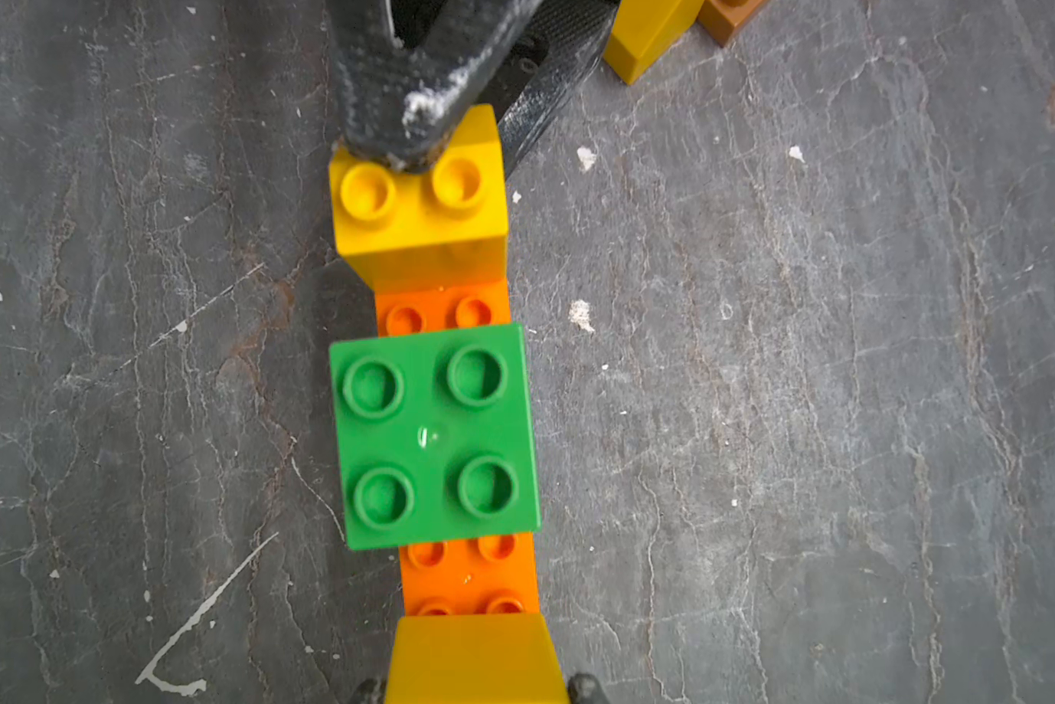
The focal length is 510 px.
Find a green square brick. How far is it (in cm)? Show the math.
Pixel: (434, 437)
Edge pixels: (338, 446), (531, 427)
Span in the image = sqrt((531 - 338)^2 + (446 - 427)^2) = 194 px
True span: about 3.5 cm
Distance = focal length * true span / span in the image = 510 * 3.5 / 194 = 9.2 cm
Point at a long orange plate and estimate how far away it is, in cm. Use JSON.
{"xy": [471, 578], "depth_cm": 11.0}
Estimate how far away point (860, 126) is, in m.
0.176
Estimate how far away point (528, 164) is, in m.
0.180
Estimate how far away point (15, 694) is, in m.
0.180
